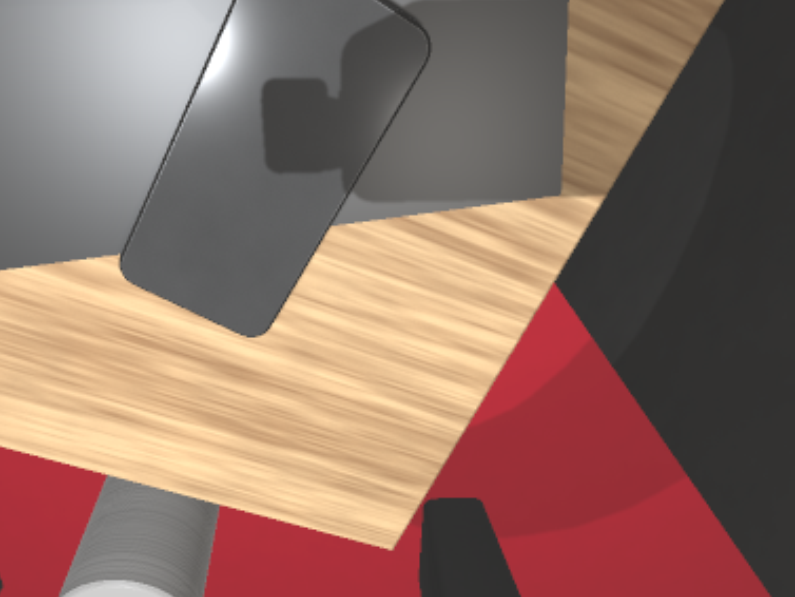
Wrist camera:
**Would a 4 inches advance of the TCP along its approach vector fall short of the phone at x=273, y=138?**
yes

